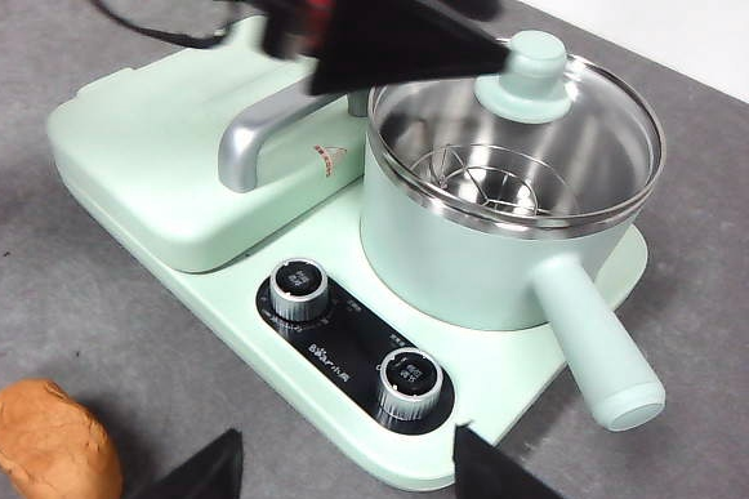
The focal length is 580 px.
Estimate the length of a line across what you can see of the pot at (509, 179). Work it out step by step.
Physical size ≈ 14.6 cm
Edge pixels: (361, 230), (625, 230)
Size in pixels = 625 − 361 = 264 px
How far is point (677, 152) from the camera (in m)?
0.545
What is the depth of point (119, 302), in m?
0.407
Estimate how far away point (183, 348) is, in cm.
38.7
